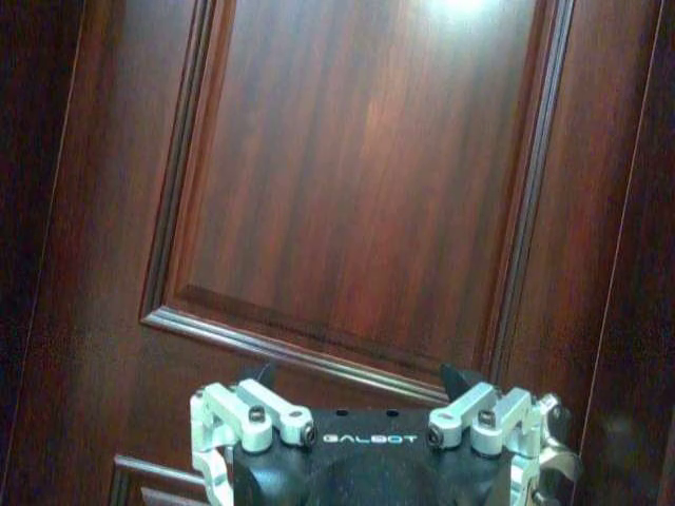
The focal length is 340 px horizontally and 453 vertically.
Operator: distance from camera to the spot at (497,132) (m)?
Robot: approximately 0.413 m
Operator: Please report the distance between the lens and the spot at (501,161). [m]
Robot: approximately 0.413 m
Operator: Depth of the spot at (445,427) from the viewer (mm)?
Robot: approximately 120 mm
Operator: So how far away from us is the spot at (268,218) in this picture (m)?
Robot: approximately 0.393 m
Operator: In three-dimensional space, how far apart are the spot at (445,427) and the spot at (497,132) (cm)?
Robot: approximately 36.4 cm
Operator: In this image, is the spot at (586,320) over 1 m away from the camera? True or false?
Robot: false
